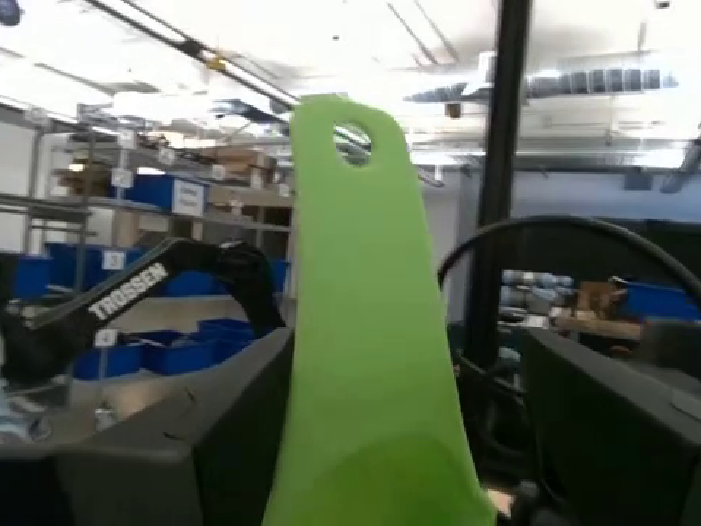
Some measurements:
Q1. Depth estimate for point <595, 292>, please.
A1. Approximately 109.5 inches

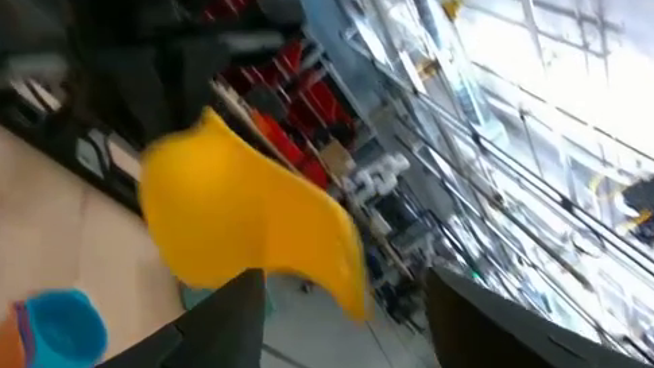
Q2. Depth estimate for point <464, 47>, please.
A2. Approximately 174.1 inches

